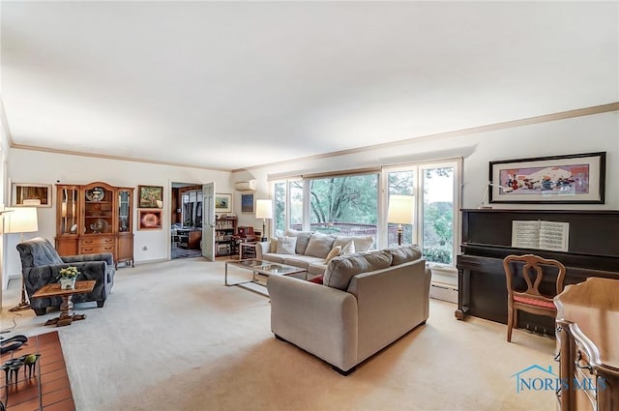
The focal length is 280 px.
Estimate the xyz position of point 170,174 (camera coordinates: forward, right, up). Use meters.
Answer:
(6.81, -3.36, 0.75)

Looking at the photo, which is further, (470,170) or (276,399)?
(470,170)

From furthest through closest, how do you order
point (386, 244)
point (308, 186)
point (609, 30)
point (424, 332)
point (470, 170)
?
point (308, 186)
point (386, 244)
point (470, 170)
point (424, 332)
point (609, 30)

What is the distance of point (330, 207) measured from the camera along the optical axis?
18.8 feet

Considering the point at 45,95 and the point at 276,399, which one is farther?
the point at 45,95

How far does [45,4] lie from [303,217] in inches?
196

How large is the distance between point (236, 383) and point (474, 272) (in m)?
2.98

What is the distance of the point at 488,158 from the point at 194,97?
361 centimetres

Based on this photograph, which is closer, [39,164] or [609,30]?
[609,30]

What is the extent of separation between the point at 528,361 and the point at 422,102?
2.56 meters

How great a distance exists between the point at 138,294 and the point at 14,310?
1300 mm

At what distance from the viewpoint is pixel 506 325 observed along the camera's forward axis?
320 cm

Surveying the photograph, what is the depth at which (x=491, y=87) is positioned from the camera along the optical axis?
2.51 metres

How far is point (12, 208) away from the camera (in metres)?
3.56

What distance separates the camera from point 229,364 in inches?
91.7

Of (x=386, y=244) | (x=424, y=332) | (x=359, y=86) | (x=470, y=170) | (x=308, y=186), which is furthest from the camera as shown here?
(x=308, y=186)

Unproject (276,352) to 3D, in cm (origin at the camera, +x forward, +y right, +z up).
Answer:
(252, -30, -132)

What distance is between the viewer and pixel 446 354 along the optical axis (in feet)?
8.31

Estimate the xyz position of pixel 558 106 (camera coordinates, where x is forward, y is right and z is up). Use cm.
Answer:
(294, 261, 103)

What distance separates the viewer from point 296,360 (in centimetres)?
240

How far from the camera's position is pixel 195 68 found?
2209 millimetres

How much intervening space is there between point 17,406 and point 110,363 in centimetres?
73

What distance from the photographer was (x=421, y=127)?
372cm
